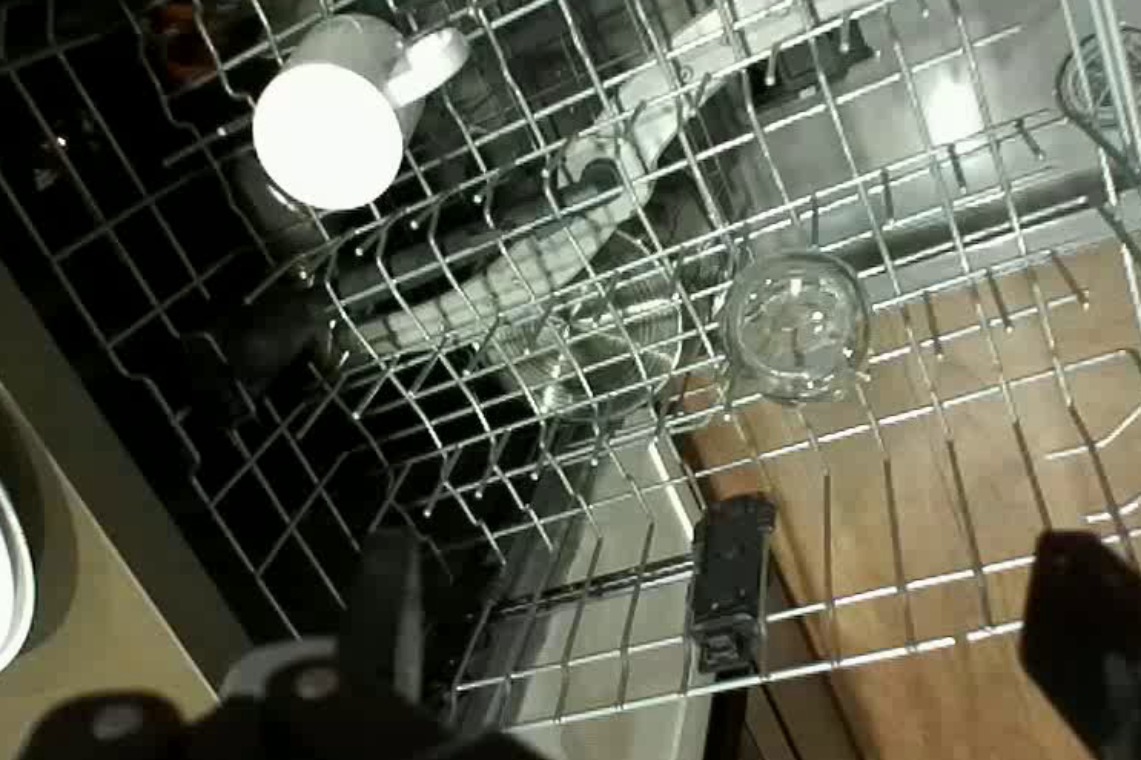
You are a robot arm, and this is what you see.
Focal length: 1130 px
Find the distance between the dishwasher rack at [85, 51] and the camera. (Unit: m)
~0.709 metres
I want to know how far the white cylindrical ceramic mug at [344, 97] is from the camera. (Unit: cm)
~59.5 centimetres
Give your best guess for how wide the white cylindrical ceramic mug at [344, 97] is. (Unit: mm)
~72 millimetres
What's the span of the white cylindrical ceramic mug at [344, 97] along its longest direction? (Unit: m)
~0.115 metres
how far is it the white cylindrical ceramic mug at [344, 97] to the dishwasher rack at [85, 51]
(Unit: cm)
~22.4 centimetres
